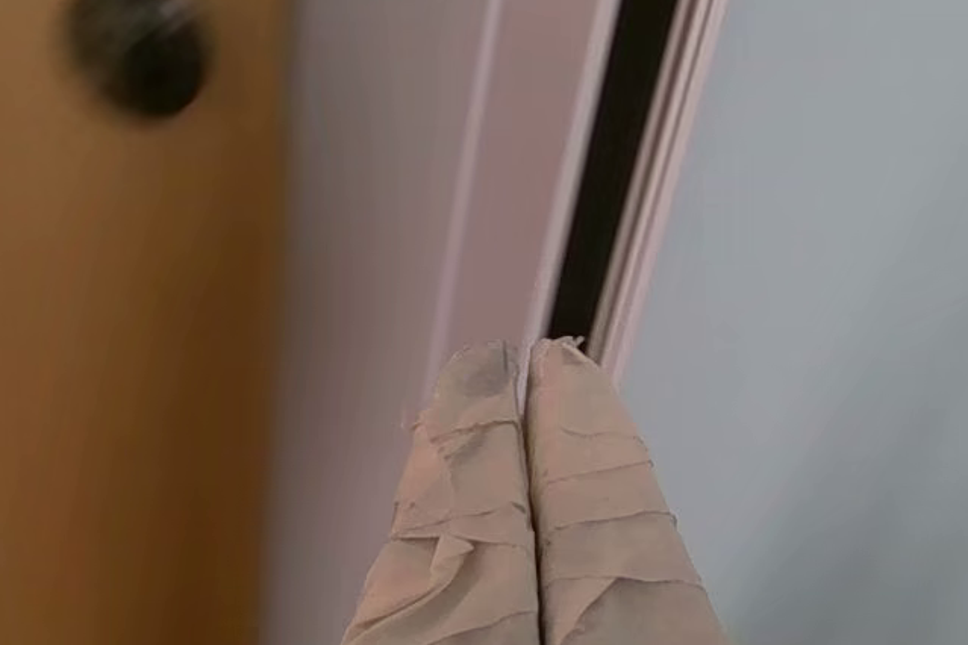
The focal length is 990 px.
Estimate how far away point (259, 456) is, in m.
0.48
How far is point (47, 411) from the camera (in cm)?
48.3
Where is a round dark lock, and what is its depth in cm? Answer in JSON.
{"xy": [135, 29], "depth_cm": 39.2}
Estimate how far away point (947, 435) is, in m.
0.60
